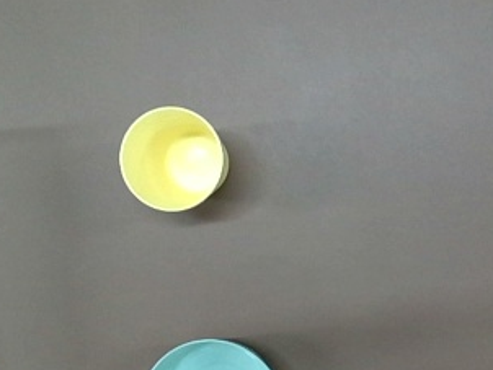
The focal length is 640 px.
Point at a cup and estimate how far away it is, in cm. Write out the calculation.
Location: (172, 154)
Opposite edges: (134, 121), (208, 195)
Size in the image = √((208 - 134)² + (195 - 121)²) = 105 px
Real size ≈ 8.5 cm
Depth = focal length × real size / size in the image = 640 × 8.5 / 105 = 51.8 cm
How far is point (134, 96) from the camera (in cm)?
53.9
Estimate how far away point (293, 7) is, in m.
0.528
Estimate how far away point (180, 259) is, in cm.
55.6
